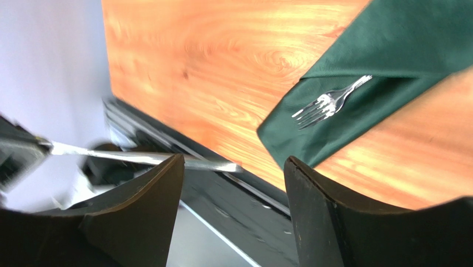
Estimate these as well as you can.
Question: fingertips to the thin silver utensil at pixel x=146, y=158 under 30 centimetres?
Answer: No

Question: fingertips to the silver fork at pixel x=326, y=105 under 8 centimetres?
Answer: No

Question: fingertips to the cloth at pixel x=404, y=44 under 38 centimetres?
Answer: Yes

